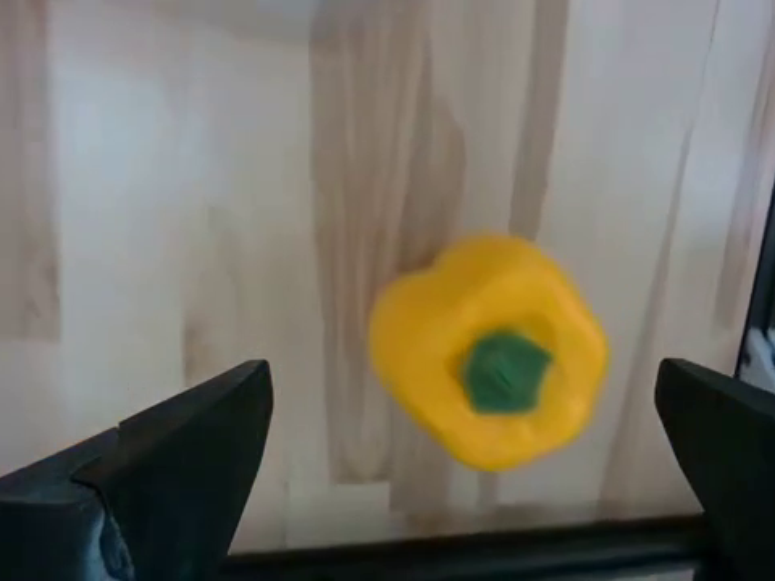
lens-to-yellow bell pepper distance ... 6.7in
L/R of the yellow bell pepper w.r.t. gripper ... Right
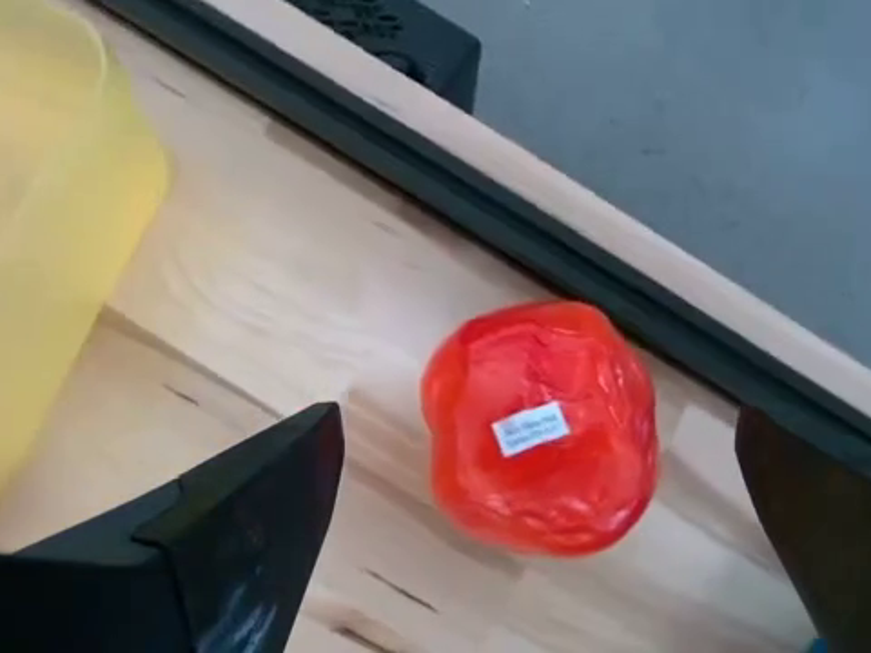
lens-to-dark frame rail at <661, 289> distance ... 8.7in
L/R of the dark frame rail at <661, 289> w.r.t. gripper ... Right
